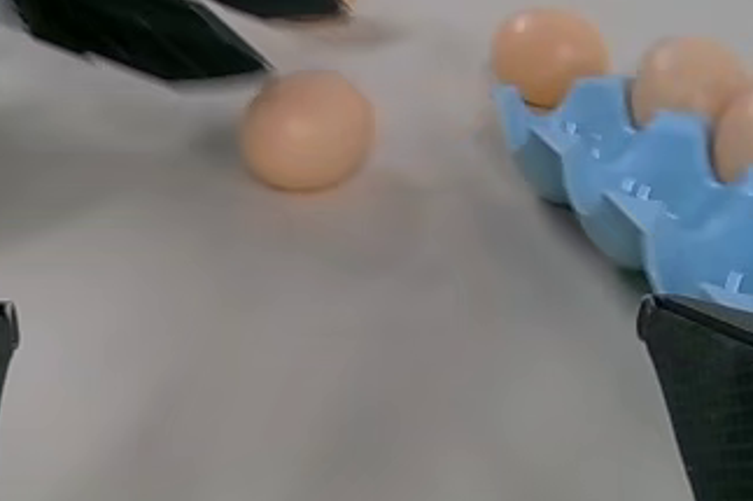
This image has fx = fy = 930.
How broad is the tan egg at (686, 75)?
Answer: 3.7 cm
